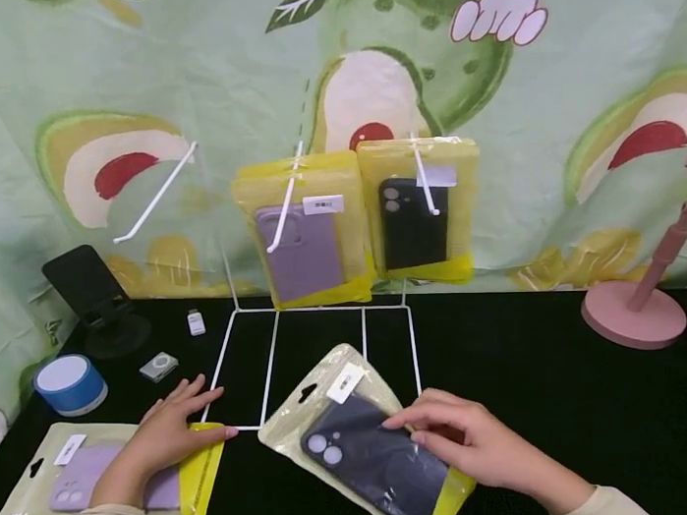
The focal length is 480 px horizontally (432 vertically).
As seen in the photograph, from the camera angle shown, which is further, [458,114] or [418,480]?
[458,114]

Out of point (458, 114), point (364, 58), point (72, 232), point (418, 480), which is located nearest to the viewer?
point (418, 480)

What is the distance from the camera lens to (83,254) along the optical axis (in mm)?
611

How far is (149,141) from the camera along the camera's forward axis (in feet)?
1.787

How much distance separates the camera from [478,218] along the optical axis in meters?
0.599

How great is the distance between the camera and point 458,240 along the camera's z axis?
0.546 meters

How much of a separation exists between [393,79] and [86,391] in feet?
1.696

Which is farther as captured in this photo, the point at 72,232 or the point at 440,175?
the point at 72,232

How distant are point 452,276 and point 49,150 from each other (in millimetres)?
476

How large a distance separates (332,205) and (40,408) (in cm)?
46.5

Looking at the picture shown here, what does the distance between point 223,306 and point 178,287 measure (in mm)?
75

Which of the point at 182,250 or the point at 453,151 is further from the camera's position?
the point at 182,250

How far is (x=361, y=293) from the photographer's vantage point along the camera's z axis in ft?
1.878

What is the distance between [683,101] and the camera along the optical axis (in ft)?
1.654

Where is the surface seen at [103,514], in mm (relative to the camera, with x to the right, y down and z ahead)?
(-203, 242, 404)

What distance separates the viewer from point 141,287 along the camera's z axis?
716 millimetres

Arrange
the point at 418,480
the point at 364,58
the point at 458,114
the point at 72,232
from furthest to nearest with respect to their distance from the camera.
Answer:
the point at 72,232 > the point at 458,114 > the point at 364,58 > the point at 418,480

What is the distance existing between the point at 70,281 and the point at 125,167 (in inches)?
6.99

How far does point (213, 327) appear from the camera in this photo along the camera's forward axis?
0.687 meters

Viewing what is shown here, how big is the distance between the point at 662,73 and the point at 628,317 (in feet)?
1.074

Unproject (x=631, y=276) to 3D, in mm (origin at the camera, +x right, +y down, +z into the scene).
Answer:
(404, 30, 669)

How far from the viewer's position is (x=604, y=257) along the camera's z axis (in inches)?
25.64

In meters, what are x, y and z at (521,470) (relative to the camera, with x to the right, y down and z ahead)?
(0.140, 0.186, 0.369)
